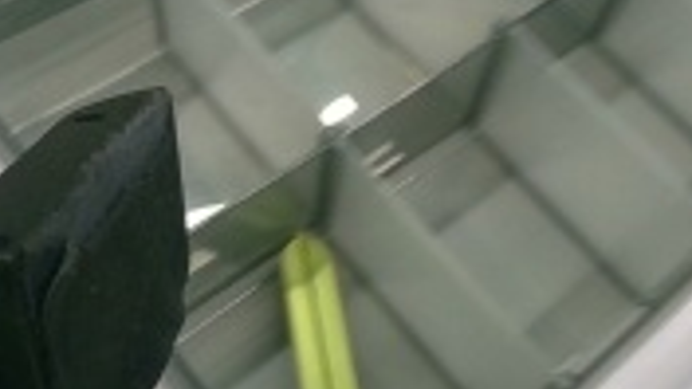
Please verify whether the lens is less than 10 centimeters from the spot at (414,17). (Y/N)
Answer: N.
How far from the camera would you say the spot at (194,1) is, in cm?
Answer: 18.5 centimeters.
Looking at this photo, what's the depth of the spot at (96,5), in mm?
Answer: 195 millimeters.
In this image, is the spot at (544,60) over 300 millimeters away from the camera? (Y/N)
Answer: N.
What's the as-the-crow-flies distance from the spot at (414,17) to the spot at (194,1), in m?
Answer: 0.056 meters.
